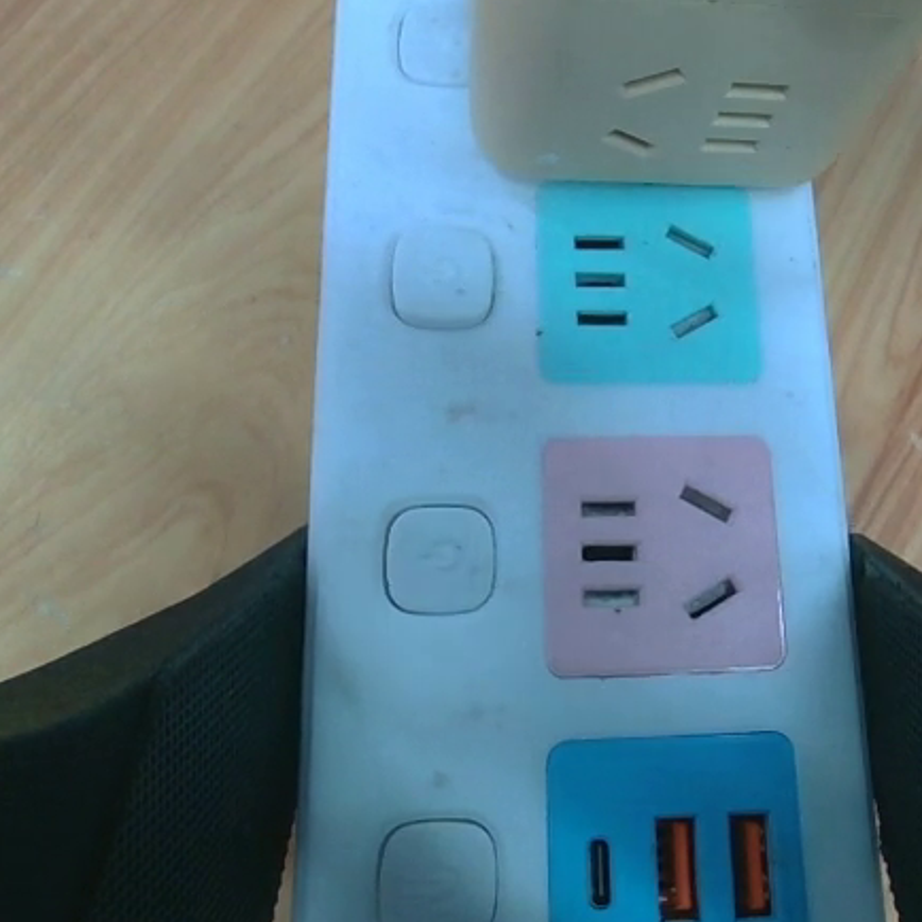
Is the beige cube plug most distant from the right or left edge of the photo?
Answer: Left.
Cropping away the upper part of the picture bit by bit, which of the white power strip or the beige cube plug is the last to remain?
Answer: The white power strip.
